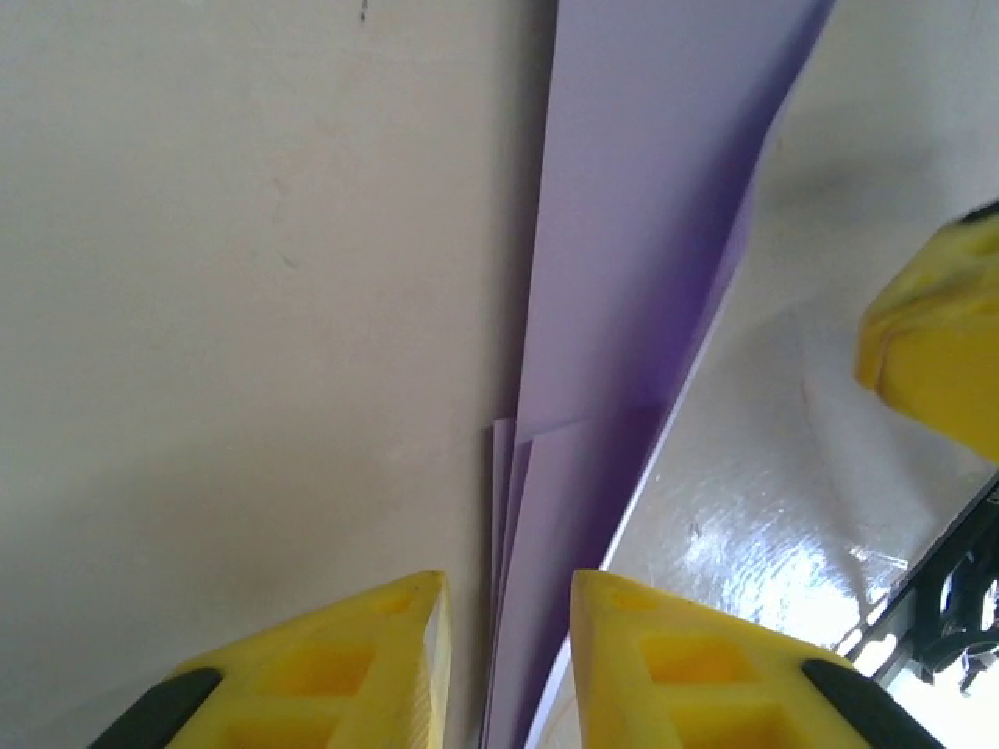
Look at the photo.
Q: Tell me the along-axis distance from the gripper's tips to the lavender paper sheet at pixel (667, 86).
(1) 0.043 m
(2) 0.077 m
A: (2) 0.077 m
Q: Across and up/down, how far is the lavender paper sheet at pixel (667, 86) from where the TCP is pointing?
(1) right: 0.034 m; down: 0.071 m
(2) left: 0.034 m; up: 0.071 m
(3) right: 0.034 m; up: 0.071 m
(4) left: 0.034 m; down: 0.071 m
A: (3) right: 0.034 m; up: 0.071 m
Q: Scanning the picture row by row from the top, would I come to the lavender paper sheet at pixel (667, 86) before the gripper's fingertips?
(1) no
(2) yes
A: (2) yes
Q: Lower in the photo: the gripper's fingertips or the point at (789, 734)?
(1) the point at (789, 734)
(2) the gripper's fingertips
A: (1) the point at (789, 734)
